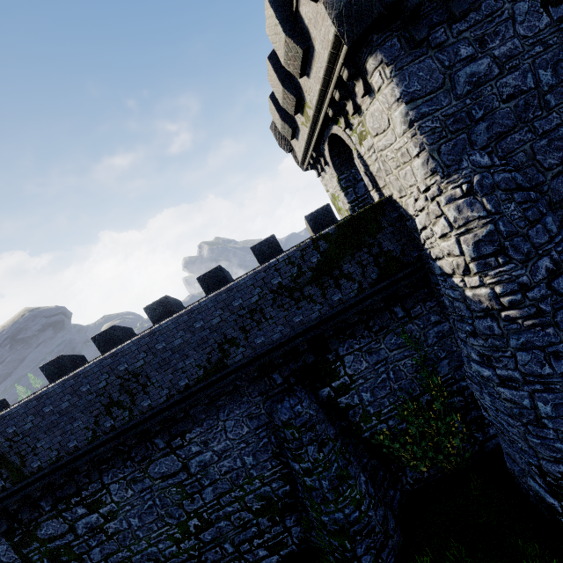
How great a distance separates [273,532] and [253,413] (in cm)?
492

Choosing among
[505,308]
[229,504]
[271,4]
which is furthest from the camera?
[229,504]

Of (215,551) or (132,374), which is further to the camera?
(215,551)

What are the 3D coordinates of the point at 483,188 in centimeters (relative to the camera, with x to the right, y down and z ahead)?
(454, -209, 633)

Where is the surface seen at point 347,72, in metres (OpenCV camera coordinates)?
(1.71, -5.36, 7.23)

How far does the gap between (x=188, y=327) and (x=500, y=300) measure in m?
8.86

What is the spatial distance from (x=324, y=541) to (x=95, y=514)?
8556 mm

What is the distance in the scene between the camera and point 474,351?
7797 mm

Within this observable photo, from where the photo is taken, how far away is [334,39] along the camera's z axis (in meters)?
6.69

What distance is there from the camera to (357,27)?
20.1ft

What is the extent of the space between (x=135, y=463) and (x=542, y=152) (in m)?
15.6

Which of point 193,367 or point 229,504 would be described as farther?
point 229,504

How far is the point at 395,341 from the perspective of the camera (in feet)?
33.6

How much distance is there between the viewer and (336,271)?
9.43m

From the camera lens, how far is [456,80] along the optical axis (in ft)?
21.1

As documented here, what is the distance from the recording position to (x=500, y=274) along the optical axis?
6.44 m

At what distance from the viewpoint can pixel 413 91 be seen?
646 centimetres

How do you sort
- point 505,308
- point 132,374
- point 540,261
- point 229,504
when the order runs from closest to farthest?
1. point 540,261
2. point 505,308
3. point 132,374
4. point 229,504

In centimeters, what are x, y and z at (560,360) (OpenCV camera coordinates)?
(627, 177, 632)

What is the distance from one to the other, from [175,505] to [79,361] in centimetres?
875

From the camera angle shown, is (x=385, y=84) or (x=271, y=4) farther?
(x=271, y=4)

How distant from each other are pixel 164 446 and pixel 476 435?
1169 centimetres

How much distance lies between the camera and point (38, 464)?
988 cm
